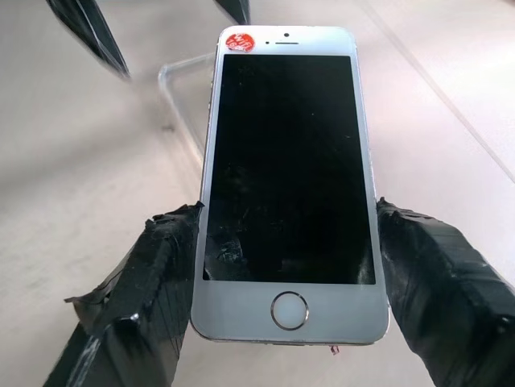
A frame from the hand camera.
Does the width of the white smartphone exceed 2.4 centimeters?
Yes
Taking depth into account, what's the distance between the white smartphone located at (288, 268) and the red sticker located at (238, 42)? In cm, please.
9.3 centimeters
